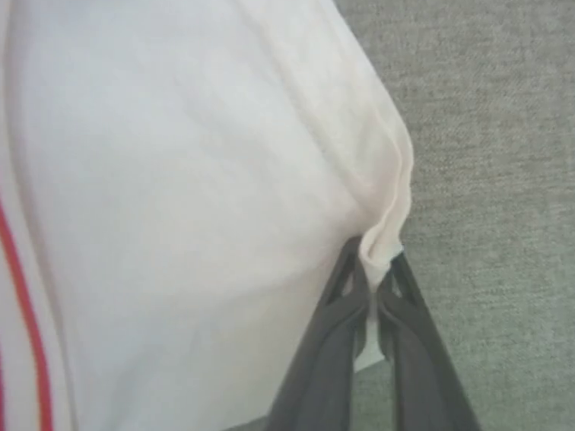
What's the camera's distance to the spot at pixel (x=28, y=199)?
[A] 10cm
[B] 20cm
A
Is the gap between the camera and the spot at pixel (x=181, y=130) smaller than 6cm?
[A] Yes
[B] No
B
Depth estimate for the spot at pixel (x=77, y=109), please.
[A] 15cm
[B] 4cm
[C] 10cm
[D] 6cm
C
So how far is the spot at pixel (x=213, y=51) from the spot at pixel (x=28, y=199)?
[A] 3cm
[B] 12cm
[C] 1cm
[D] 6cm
D
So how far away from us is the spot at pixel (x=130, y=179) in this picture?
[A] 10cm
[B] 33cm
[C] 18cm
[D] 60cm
A
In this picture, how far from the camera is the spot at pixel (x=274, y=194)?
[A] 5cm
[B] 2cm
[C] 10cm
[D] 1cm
C
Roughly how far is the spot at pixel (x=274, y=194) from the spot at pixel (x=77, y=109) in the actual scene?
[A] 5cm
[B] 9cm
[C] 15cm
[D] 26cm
A
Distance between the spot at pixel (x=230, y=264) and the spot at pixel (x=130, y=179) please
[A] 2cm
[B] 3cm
B
